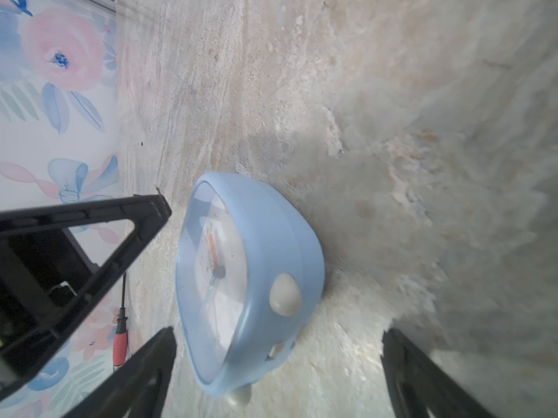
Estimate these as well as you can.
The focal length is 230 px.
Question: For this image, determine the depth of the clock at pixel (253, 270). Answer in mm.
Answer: 87

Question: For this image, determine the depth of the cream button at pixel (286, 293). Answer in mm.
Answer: 87

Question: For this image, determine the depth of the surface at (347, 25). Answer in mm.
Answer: 108

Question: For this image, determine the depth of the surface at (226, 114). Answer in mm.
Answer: 184

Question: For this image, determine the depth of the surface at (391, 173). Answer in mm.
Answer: 96

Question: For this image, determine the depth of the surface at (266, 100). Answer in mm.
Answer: 150

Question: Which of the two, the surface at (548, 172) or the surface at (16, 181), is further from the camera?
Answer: surface at (16, 181)

